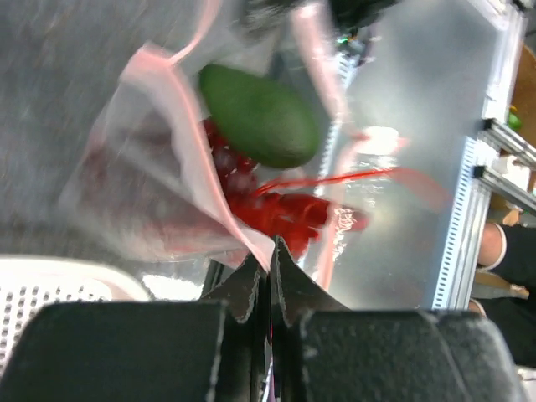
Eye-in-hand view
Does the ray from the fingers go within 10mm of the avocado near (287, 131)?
No.
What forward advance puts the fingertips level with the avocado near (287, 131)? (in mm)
Approx. 108mm.
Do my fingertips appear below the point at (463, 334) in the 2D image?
No.
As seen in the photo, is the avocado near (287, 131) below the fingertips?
No.
